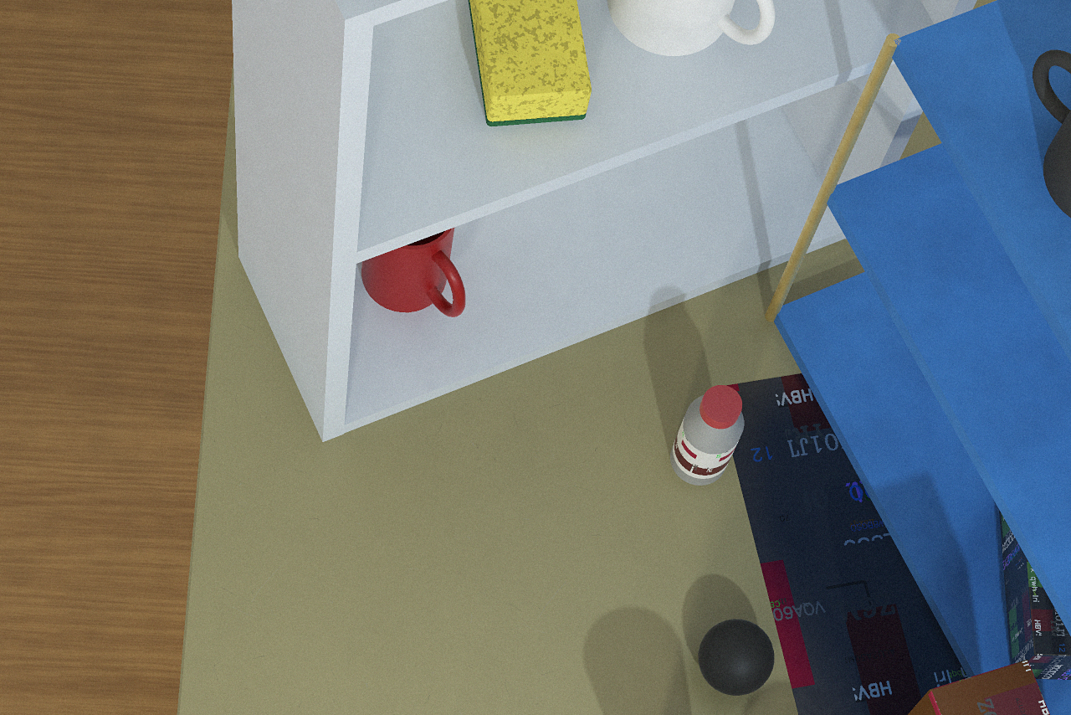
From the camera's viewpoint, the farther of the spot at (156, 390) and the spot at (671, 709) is the spot at (156, 390).
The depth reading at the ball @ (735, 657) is 1.86 meters.
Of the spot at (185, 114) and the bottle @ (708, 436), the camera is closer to the bottle @ (708, 436).
